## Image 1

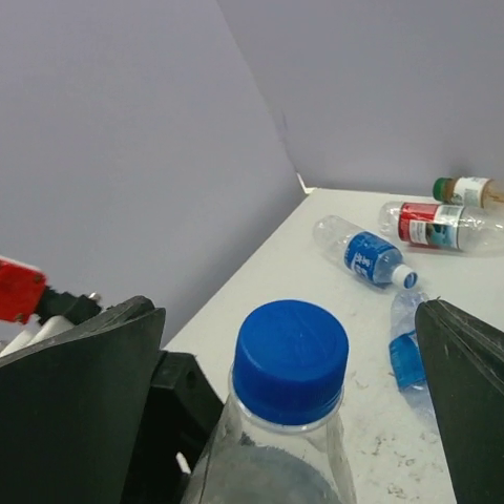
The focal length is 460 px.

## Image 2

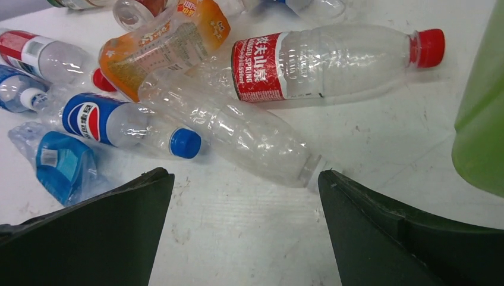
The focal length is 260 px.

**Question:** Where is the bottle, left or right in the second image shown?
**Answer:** right

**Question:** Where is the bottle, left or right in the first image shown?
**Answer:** right

